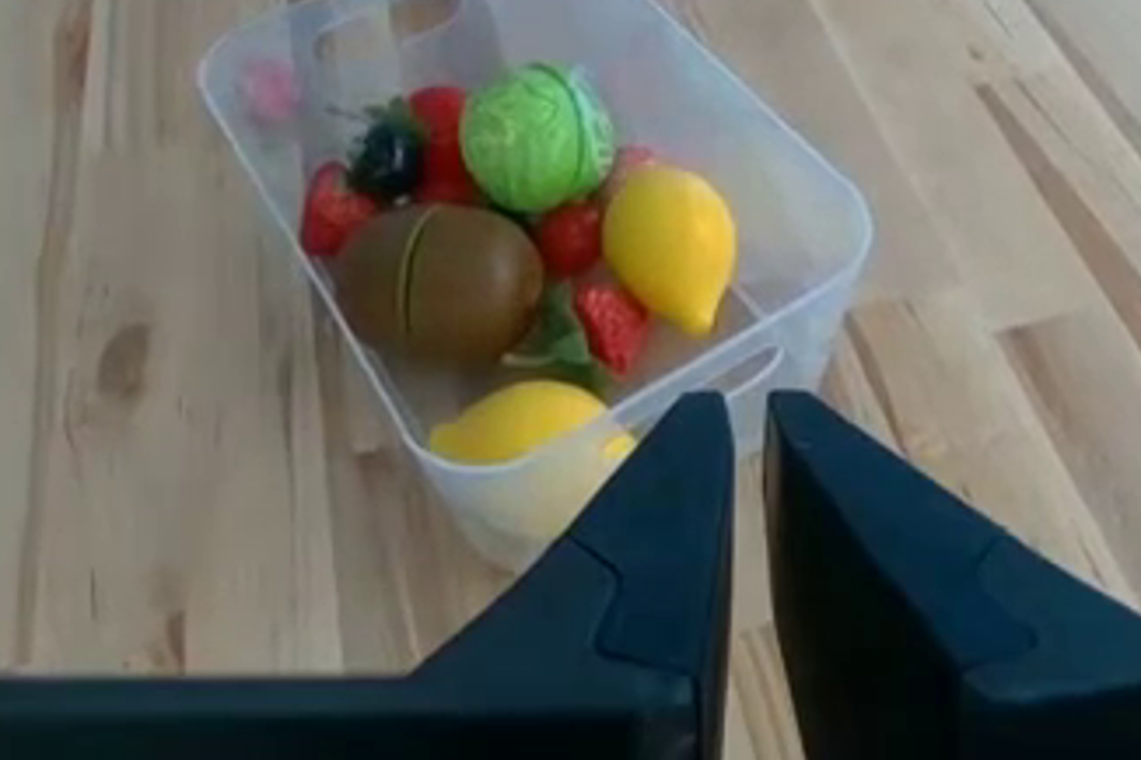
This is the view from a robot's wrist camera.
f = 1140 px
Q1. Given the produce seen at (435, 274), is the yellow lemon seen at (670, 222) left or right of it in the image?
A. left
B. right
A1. B

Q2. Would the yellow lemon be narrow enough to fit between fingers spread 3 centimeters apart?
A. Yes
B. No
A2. B

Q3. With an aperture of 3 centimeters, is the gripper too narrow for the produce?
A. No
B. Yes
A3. B

